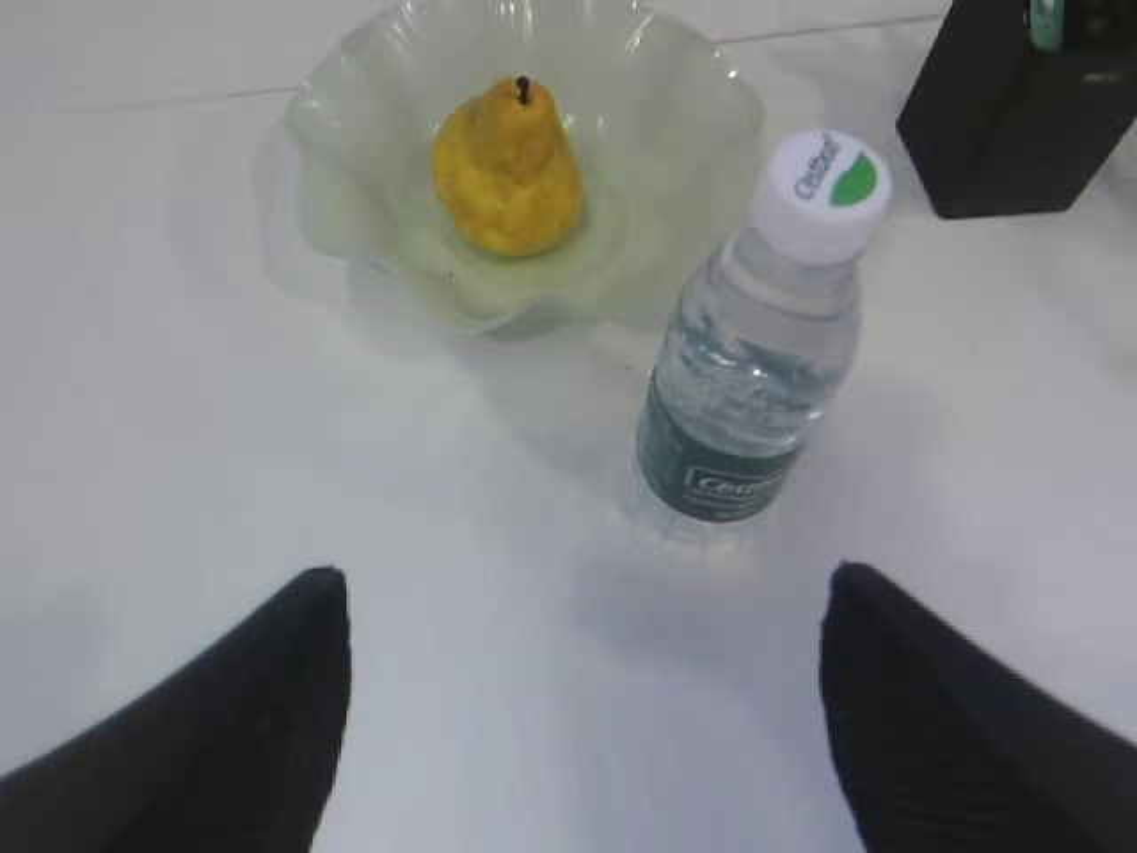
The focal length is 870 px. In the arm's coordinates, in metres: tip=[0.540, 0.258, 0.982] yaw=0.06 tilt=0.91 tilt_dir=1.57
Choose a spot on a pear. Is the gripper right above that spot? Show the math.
Pear: pixel (507, 166)
Where the gripper would land: (529, 809)
Error right in the image: about -0.019 m
Error up in the image: about 0.243 m
Image right, in the arm's axes = (cos(yaw), sin(yaw)) = (cos(0.06), sin(0.06)) = (0.998, 0.060)
Image up, in the arm's axes = (-sin(yaw), cos(yaw)) = (-0.060, 0.998)
Move = error right * image right + error up * image up = -0.019 * (0.998, 0.060) + 0.243 * (-0.060, 0.998) = (-0.034, 0.241) m
New position = tip + move = (0.540, 0.258) + (-0.034, 0.241) = (0.506, 0.499) m
Length of the move = sqrt((-0.034)^2 + 0.241^2) = 0.243 m
Lined up (within 0.02 m)? 0.243 >= 0.02, so no
